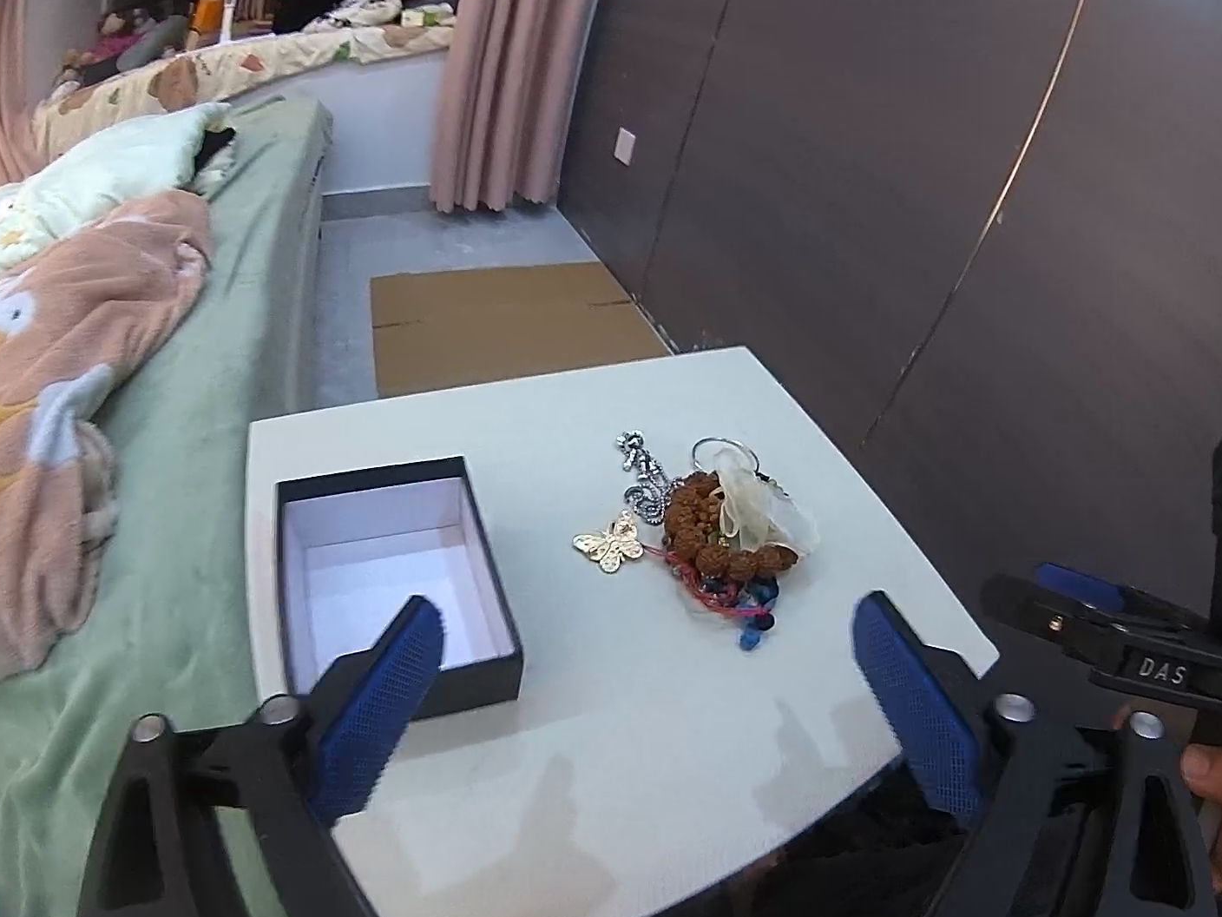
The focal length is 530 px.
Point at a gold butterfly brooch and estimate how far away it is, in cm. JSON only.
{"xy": [618, 544], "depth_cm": 32.4}
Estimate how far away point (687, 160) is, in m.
1.091
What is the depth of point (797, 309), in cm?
91.1
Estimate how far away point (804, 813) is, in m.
0.224
